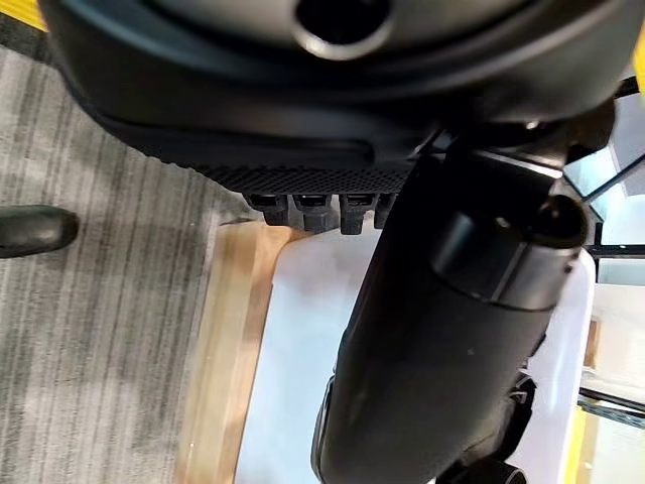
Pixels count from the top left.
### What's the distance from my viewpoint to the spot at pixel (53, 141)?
447 mm

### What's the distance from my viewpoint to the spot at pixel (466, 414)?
72 mm

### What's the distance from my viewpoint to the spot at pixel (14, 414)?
435 mm

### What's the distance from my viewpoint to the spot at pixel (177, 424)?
575 mm

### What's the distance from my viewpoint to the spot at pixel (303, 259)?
420 mm

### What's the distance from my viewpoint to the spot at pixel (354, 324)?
81 mm

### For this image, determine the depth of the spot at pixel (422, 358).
68 mm

